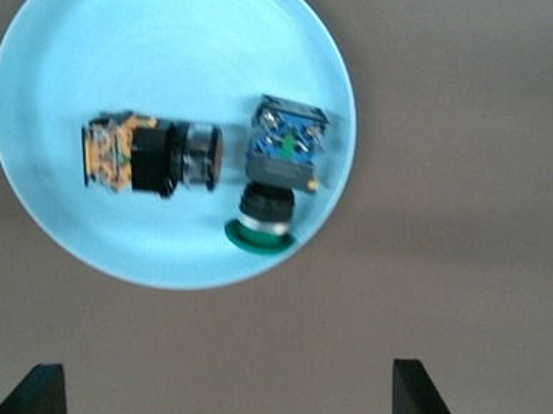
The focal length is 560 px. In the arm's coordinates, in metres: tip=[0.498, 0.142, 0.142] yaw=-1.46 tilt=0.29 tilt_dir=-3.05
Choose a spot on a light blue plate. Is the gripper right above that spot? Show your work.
Light blue plate: at (169, 29)
Where the gripper would land: (248, 189)
Error right in the image ≈ -0.040 m
Error up in the image ≈ 0.079 m
Image right, in the arm's axes = (cos(yaw), sin(yaw)) = (cos(-1.46), sin(-1.46)) = (0.111, -0.994)
Image up, in the arm's axes = (-sin(yaw), cos(yaw)) = (0.994, 0.111)
Move = error right × image right + error up × image up = -0.040 × (0.111, -0.994) + 0.079 × (0.994, 0.111) = (0.074, 0.049) m
New position = tip + move = (0.498, 0.142) + (0.074, 0.049) = (0.572, 0.191) m
Distance to move = √(0.074² + 0.049²) = 0.089 m
Lined up (within 0.02 m)? 0.089 ≥ 0.02, so no
